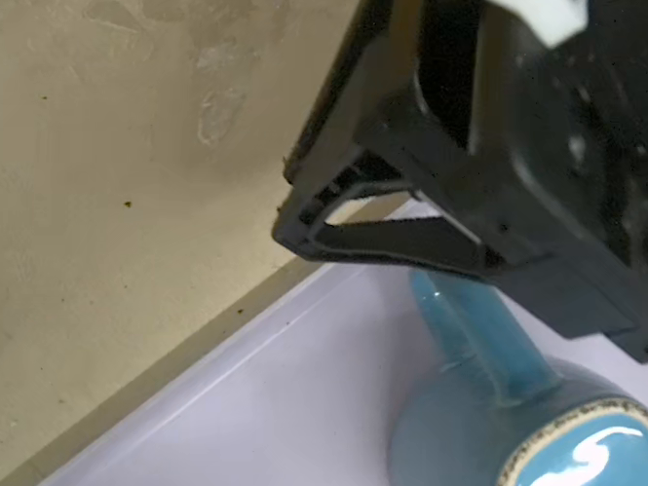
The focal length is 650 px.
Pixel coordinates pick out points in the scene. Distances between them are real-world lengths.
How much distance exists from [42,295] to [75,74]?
0.259ft

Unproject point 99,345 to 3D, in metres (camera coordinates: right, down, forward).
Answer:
(-0.078, 0.036, 0.255)

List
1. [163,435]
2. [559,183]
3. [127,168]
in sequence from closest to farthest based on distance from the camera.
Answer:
[559,183]
[163,435]
[127,168]

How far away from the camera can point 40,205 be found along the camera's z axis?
0.264 m

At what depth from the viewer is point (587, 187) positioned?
10.1cm

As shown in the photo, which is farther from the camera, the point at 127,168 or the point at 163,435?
the point at 127,168

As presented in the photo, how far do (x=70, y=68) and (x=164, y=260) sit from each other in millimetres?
77

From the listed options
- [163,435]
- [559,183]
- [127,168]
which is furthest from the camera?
[127,168]

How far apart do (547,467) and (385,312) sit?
4.66 inches

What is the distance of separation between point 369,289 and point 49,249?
0.383ft

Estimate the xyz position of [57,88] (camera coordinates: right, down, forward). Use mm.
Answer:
(-96, -53, 272)

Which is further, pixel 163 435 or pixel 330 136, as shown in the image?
pixel 163 435

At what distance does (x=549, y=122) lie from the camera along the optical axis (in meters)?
0.099

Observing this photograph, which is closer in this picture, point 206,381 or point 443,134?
point 443,134

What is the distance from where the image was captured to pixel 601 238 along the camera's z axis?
100 millimetres

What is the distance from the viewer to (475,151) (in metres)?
0.101

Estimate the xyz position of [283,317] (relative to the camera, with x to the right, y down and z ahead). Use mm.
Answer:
(-14, 27, 254)

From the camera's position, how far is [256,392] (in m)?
0.248

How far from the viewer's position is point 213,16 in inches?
10.93

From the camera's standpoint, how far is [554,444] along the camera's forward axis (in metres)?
0.141

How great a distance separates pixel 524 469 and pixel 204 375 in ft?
0.461

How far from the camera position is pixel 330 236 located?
164 millimetres

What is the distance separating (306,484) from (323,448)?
0.013 meters
